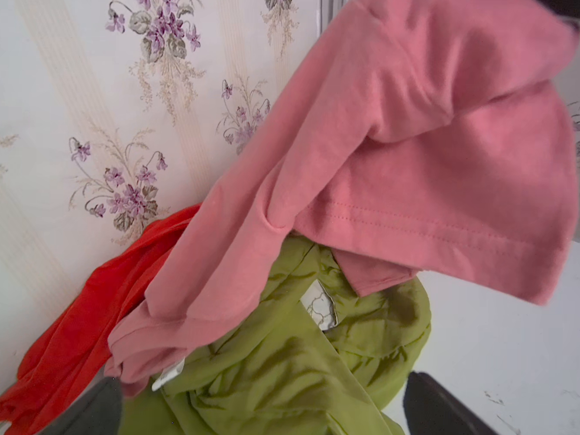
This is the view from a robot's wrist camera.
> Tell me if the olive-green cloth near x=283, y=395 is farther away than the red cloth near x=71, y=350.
No.
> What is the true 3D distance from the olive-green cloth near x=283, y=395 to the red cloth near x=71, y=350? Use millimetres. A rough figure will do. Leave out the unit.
235
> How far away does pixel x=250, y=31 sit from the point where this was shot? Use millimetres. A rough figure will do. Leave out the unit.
436
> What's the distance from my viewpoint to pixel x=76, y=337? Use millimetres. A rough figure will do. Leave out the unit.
287
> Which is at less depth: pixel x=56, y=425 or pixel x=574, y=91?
pixel x=56, y=425
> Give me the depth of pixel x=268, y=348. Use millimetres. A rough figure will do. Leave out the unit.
259
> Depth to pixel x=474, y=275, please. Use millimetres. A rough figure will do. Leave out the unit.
130
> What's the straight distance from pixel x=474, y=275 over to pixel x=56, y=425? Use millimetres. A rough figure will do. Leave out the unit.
151
